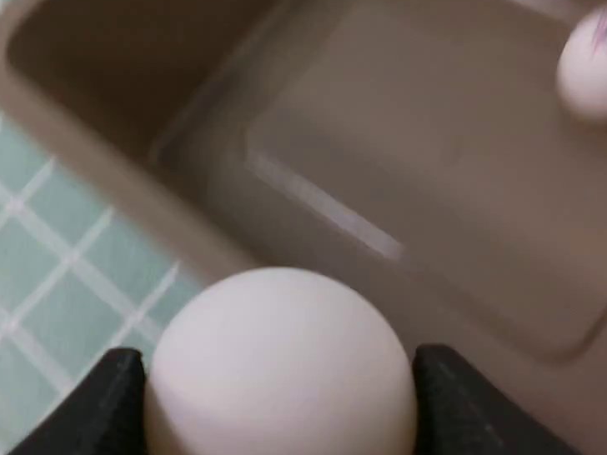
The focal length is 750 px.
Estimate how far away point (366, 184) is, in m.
0.32
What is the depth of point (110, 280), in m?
0.34
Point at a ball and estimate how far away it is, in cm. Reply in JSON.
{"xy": [279, 397], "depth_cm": 9.1}
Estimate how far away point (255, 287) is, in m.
0.10
